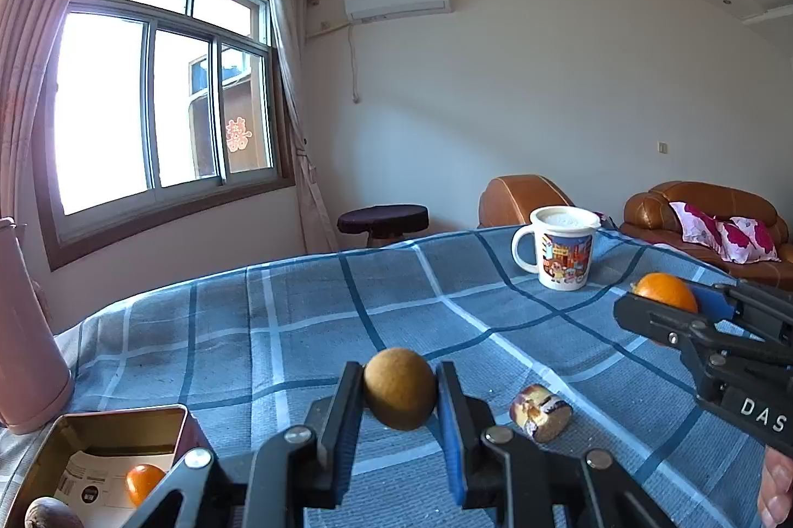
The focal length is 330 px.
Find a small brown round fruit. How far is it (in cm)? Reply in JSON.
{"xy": [400, 389], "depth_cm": 10.3}
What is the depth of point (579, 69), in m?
1.855
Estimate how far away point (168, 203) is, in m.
1.203
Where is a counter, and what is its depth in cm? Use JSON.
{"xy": [299, 318], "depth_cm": 37.1}
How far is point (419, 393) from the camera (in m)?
0.104
